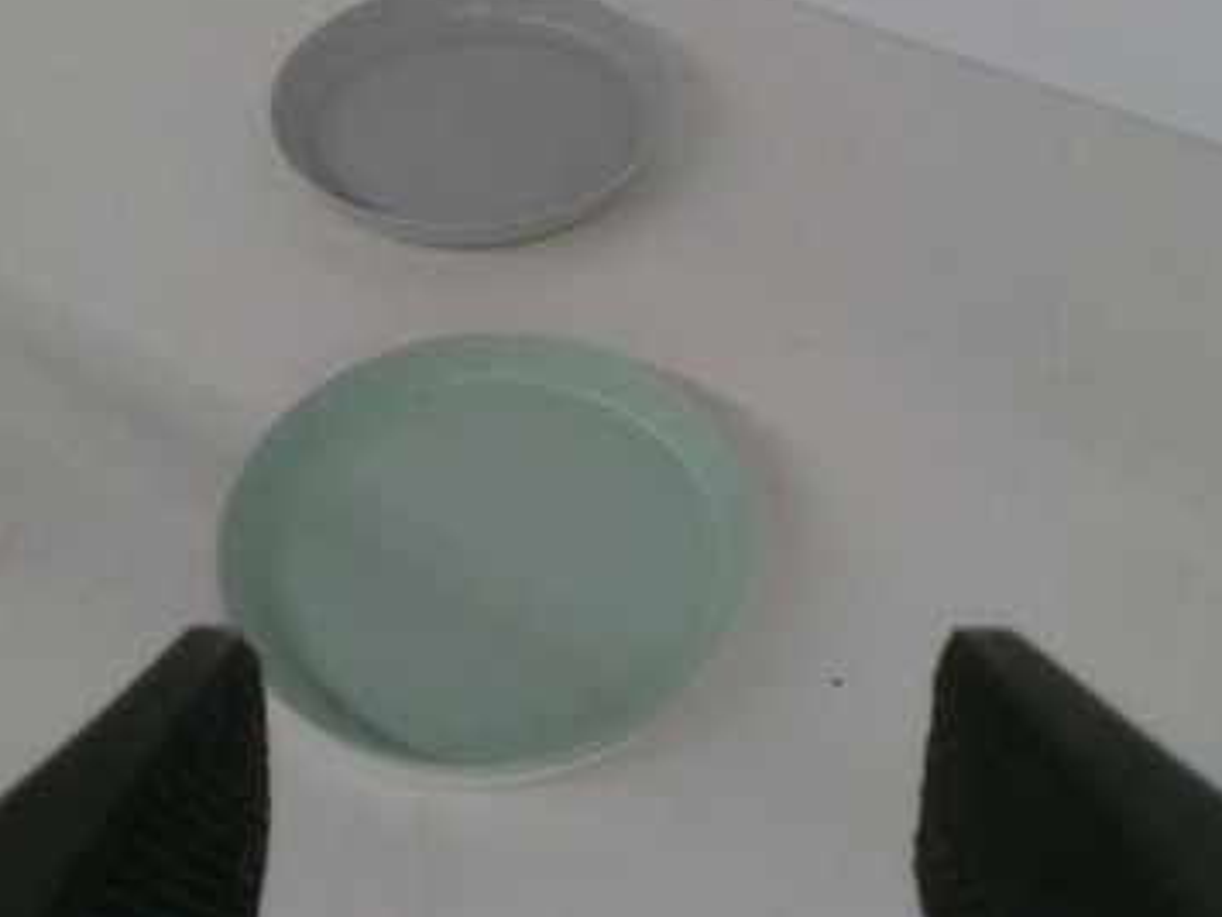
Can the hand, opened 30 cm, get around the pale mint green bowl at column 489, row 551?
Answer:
Yes.
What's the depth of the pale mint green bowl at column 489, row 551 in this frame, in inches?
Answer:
Close to 21.3 in.
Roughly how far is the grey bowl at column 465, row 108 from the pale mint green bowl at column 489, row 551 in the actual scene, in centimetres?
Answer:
It's about 25.5 cm.
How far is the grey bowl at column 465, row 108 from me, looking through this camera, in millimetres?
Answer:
The depth is 722 mm.
